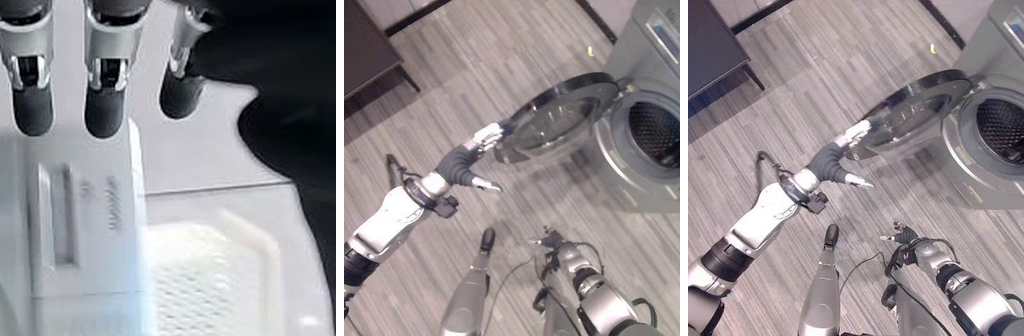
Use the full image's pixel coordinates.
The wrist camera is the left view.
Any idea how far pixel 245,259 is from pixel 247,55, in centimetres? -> approx 53.1 cm
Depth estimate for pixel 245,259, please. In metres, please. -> 0.590 m, roughly.
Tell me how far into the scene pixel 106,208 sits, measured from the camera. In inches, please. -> 21.3 in or so.
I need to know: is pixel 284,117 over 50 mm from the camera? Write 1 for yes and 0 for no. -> 1
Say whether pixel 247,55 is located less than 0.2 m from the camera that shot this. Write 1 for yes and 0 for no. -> 1
